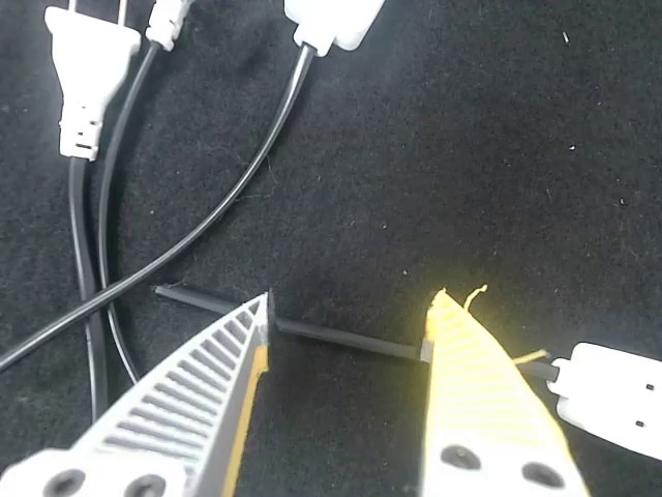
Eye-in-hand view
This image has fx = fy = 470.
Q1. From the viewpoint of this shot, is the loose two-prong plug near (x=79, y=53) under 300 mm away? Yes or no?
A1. Yes

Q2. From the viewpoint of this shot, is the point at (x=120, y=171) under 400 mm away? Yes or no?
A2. Yes

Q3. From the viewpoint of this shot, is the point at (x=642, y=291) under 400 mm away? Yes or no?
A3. Yes

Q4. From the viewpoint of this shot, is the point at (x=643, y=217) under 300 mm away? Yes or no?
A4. Yes

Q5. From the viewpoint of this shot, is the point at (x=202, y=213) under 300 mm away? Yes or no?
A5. Yes

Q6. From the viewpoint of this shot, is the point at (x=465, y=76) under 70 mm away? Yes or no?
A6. No

